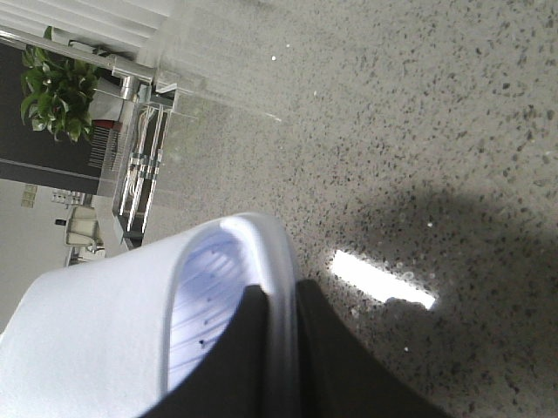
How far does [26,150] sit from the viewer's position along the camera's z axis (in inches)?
66.65

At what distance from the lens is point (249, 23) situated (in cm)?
47.6

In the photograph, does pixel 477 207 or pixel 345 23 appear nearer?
pixel 477 207

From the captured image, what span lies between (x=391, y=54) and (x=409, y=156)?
0.067 m

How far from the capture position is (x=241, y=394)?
0.068m

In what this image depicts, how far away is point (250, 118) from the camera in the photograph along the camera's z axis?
0.416 m

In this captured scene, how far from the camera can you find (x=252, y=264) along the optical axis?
119mm

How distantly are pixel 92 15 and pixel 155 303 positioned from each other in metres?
1.237

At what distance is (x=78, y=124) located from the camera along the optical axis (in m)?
1.448

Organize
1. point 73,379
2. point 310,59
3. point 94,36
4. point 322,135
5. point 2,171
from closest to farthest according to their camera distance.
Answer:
point 73,379
point 322,135
point 310,59
point 94,36
point 2,171

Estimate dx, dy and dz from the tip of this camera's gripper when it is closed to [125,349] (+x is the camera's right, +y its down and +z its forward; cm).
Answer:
(-4.9, 1.4, 1.5)

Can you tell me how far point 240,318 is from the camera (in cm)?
9.3

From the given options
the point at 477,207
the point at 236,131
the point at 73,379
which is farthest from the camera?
the point at 236,131

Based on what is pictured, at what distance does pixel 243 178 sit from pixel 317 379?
1.089ft

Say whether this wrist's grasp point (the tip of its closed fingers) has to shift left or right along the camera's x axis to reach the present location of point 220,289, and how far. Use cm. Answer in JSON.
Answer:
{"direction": "left", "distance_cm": 2.6}

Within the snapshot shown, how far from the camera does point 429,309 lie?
18.4 cm

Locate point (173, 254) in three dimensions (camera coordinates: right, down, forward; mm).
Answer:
(-37, 19, 147)

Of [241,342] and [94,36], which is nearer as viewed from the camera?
[241,342]

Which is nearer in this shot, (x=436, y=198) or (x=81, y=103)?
(x=436, y=198)

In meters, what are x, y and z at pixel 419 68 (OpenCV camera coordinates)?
(0.070, -0.067, 0.219)

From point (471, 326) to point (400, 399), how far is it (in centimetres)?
11.7

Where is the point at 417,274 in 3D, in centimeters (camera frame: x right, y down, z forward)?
(6.1, 3.4, 19.4)

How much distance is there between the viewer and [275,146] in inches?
13.96

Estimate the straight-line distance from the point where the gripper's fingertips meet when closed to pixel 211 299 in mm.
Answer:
64

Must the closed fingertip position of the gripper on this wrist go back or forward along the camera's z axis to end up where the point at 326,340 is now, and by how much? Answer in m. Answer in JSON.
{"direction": "back", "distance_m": 0.033}

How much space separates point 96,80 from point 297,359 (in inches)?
59.17

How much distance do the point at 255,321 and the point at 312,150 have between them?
216mm
